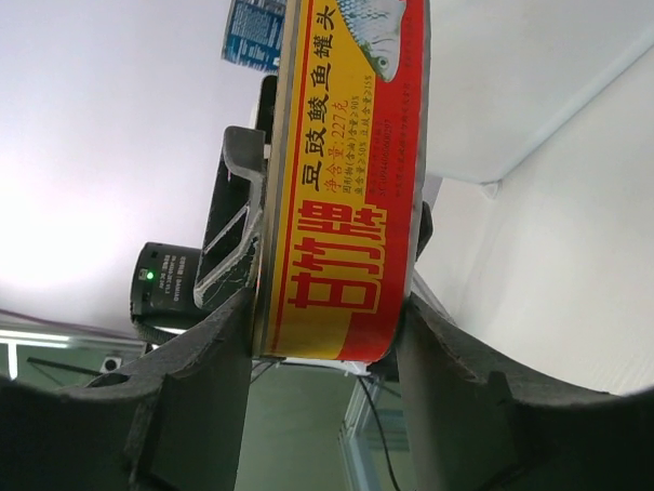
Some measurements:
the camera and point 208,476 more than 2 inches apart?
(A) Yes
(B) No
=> (A) Yes
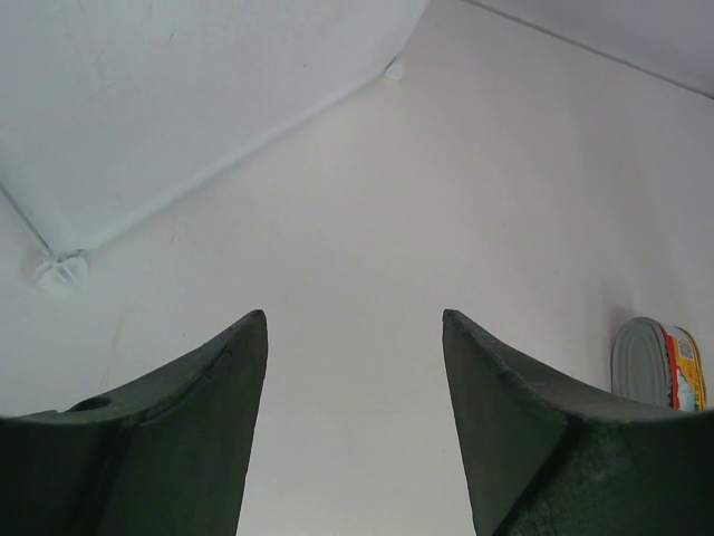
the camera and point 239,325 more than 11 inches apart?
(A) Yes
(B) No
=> (B) No
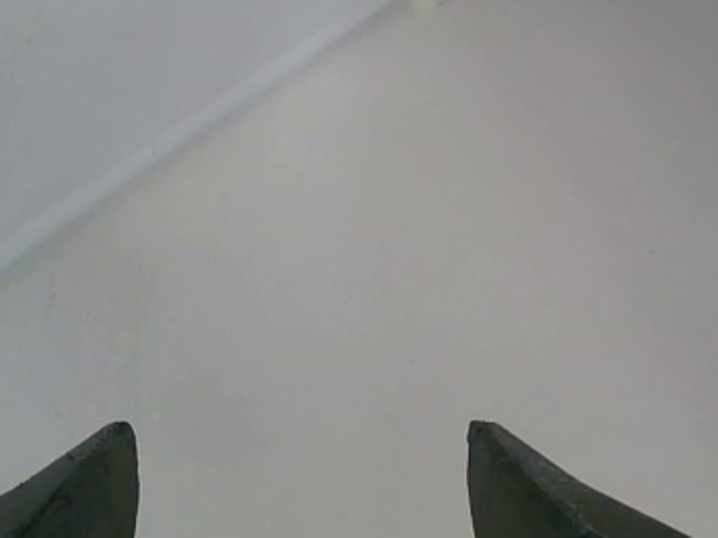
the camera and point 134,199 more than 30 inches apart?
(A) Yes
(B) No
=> (B) No
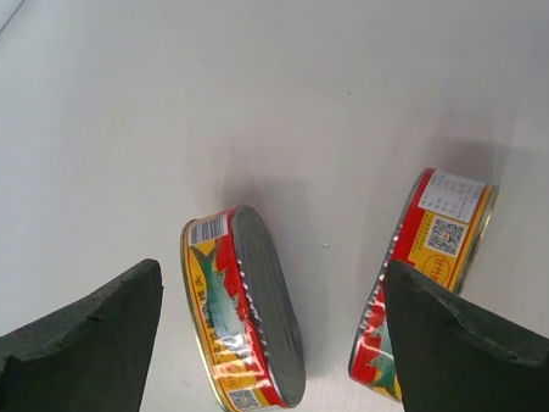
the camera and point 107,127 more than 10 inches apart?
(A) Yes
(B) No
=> (A) Yes
